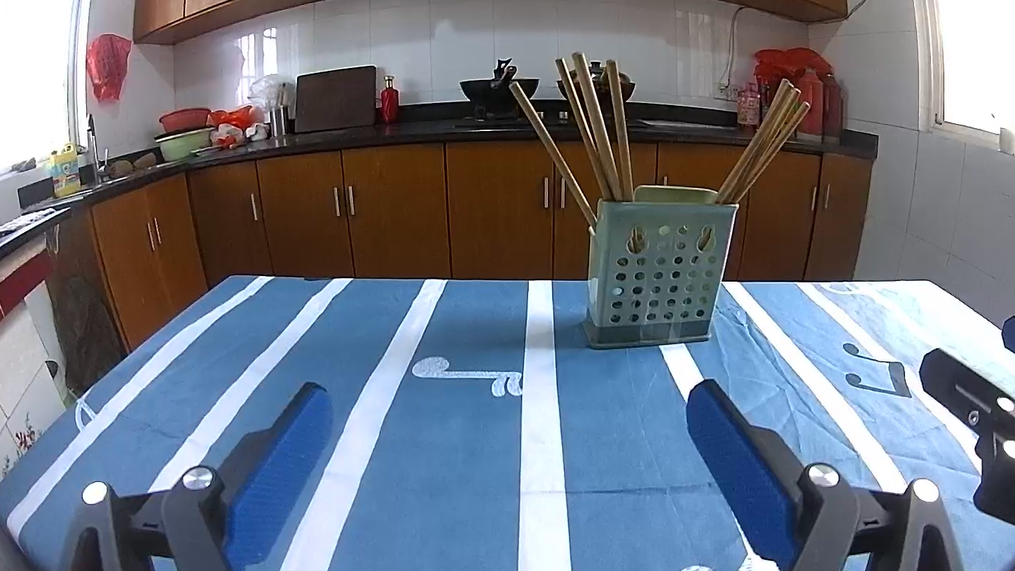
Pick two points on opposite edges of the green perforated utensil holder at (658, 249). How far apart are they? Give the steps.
Real span ≈ 15.2 cm
Edge pixels: (656, 344), (665, 186)
Span in the image = √((665 − 656)² + (344 − 186)²) = 158 px
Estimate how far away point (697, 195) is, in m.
0.386
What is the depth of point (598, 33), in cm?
174.5
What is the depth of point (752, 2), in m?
1.563
